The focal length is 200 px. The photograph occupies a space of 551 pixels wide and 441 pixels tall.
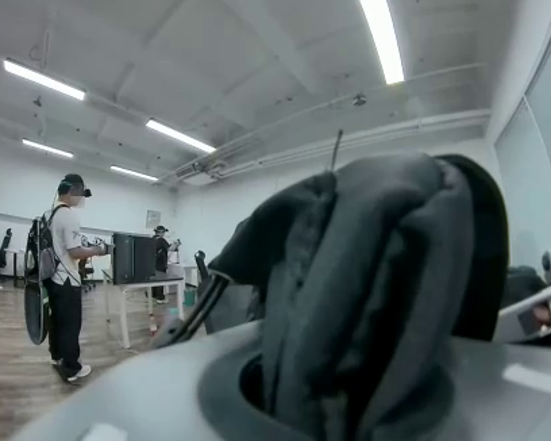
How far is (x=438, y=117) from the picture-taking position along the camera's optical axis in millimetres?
1930

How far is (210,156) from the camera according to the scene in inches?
188.53

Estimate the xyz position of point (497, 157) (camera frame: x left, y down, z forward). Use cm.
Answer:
(-301.8, -85.4, 171.4)

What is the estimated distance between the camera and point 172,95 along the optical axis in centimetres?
321.3

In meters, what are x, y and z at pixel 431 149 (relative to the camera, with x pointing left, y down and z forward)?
(-2.397, -1.110, 2.476)

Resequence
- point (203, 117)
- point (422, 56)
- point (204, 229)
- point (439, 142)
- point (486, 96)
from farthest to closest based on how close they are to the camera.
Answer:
point (204, 229), point (203, 117), point (439, 142), point (422, 56), point (486, 96)

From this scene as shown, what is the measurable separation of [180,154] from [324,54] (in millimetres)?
4295

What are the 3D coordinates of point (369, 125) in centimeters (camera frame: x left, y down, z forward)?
(-156.0, -164.1, 300.5)

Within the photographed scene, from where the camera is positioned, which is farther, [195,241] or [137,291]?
[195,241]

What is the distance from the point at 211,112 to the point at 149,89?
123.6 cm

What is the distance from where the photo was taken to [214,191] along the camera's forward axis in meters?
5.580

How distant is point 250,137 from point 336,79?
2170 mm

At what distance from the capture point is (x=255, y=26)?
1977mm

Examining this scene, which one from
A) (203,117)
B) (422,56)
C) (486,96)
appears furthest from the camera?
(203,117)

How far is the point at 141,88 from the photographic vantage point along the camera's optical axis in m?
2.969

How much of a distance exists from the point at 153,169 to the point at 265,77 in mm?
4296

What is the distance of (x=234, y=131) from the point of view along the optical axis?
4428 mm

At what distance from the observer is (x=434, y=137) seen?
2456 millimetres

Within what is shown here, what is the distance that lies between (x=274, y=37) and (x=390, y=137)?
216.8 cm

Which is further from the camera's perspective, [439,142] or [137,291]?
[137,291]

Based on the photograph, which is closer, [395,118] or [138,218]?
[395,118]

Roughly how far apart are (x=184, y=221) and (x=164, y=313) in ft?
11.533

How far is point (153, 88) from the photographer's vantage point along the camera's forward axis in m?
3.004
